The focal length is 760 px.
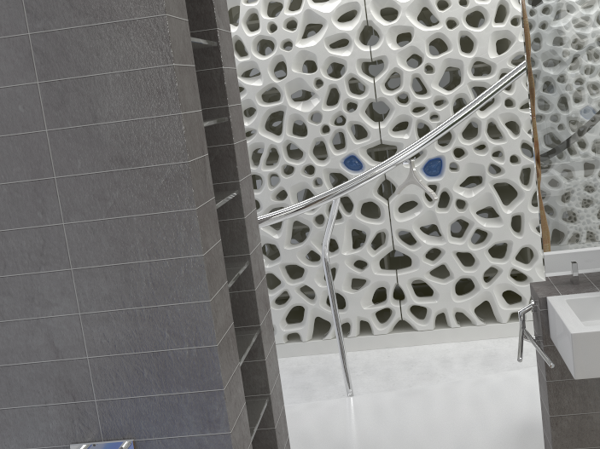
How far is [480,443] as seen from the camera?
11.2 feet

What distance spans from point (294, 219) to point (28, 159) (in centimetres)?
311

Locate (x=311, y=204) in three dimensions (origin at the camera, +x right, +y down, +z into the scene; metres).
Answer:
(0.06, -0.10, 3.79)

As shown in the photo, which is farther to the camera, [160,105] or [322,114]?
[322,114]

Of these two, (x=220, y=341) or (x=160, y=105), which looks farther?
(x=220, y=341)

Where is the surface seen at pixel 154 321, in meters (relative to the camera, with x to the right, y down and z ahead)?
(-0.42, 0.28, 2.21)

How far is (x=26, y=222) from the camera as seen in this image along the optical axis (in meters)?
2.20

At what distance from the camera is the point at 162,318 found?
2.20 metres

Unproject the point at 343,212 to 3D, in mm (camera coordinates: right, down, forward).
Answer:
(295, -81, 5100)

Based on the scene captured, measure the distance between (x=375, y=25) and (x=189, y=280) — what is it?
314 cm

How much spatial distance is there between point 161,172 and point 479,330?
11.5ft

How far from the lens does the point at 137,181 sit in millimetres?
2133

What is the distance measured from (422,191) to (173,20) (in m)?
3.14

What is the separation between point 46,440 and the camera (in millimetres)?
2321

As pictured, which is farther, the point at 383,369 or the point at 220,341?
the point at 383,369

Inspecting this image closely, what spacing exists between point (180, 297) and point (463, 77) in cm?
321

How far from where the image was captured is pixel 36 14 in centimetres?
208

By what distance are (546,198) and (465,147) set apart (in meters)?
2.25

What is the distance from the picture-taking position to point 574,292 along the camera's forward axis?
2637 millimetres

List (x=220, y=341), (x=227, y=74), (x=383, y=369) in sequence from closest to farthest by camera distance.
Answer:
(x=220, y=341)
(x=227, y=74)
(x=383, y=369)

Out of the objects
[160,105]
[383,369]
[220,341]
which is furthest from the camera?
[383,369]

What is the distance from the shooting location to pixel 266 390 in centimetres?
282

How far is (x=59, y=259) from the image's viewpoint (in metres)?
2.21
